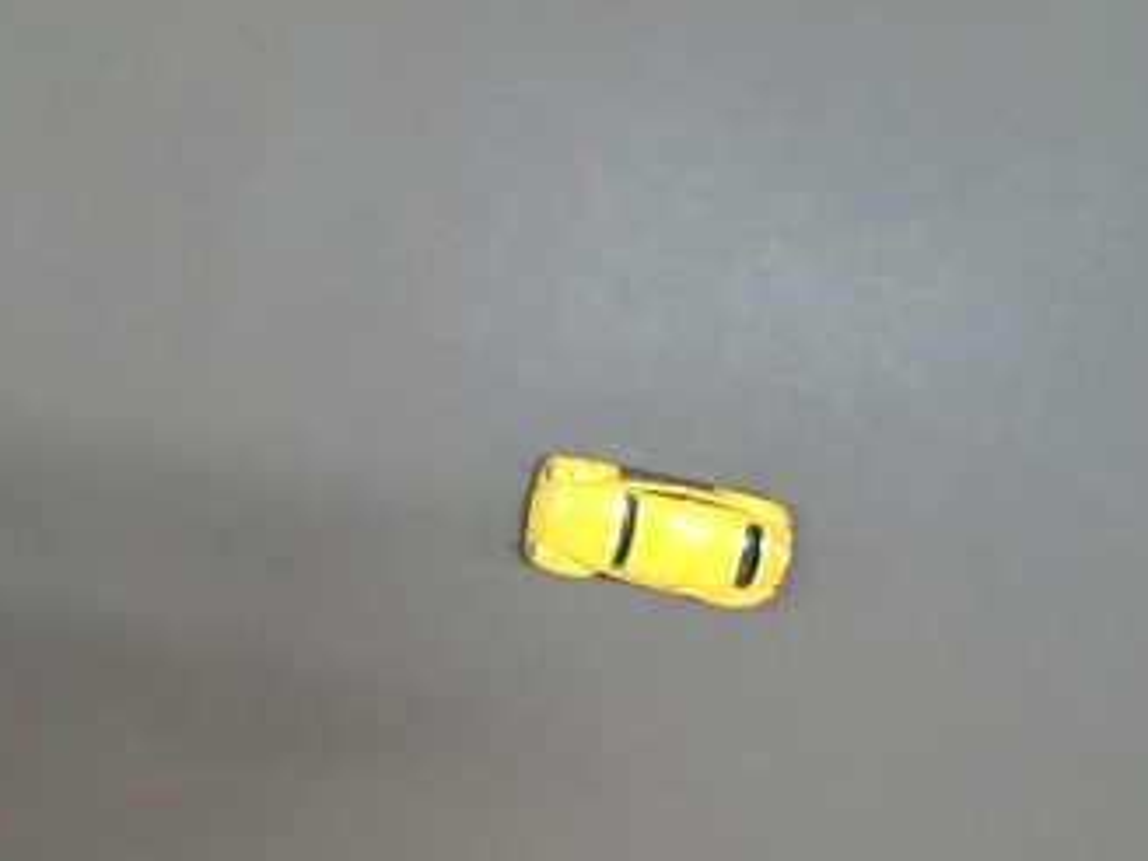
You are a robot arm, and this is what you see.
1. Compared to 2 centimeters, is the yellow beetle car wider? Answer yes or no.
yes
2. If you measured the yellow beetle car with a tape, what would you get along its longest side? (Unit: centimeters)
10 centimeters
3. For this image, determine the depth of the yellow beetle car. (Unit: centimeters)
52 centimeters
